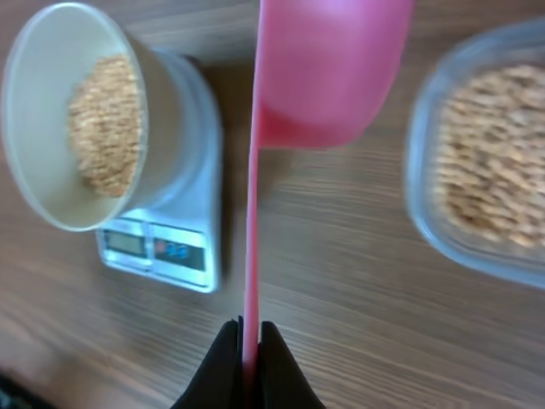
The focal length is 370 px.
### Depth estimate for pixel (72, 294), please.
46 centimetres

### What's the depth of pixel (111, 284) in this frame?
42 centimetres

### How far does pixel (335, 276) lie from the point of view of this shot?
30 centimetres

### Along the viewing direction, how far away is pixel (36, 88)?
31 centimetres

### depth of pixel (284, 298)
32 centimetres

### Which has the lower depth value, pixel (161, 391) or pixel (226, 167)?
pixel (226, 167)

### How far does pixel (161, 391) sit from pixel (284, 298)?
20 centimetres

